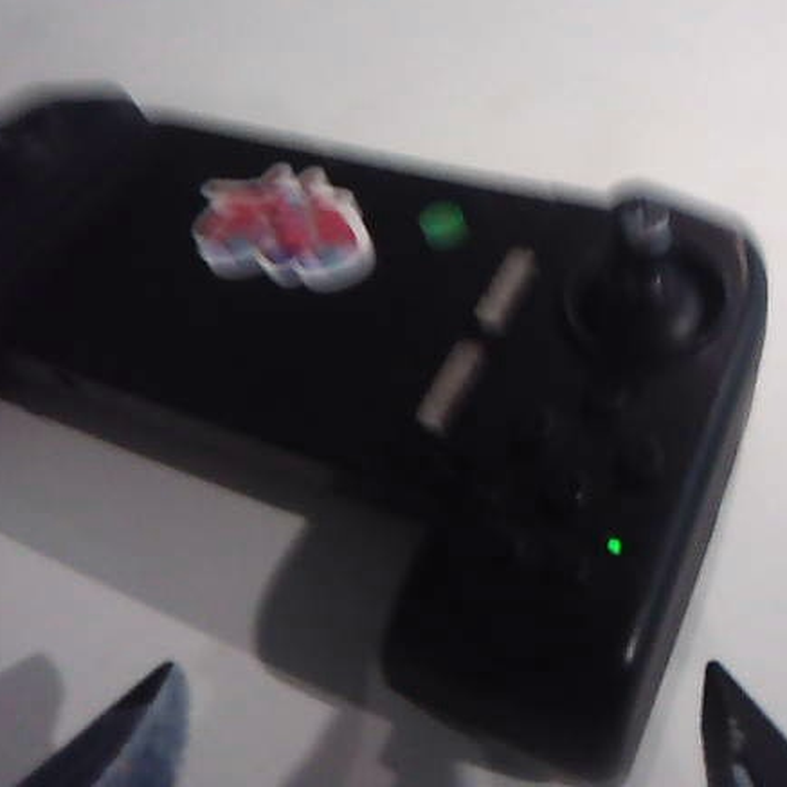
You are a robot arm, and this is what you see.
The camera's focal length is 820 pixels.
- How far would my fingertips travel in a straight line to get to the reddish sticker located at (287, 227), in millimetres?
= 121
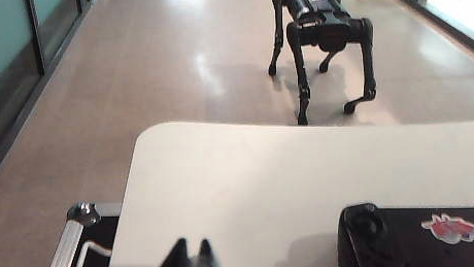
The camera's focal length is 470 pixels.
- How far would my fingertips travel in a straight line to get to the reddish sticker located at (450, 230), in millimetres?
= 386
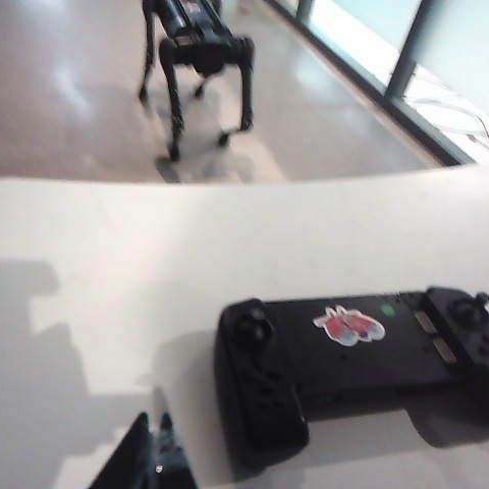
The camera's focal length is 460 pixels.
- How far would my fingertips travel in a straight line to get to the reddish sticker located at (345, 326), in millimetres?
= 274
